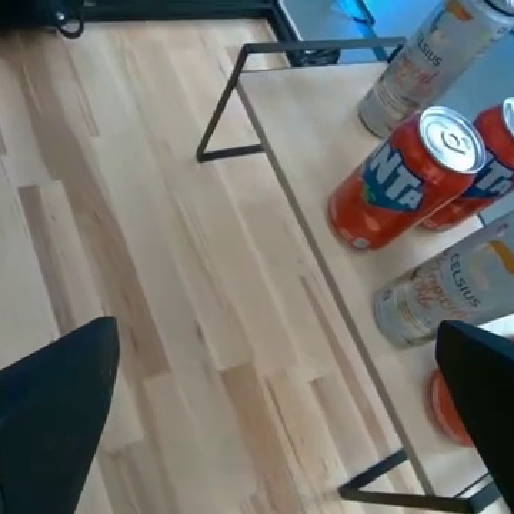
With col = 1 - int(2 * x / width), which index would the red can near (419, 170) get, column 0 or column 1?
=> Column 0
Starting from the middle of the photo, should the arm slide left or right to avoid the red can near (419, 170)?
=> Left
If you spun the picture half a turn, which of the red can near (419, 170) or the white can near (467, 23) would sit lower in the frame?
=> The white can
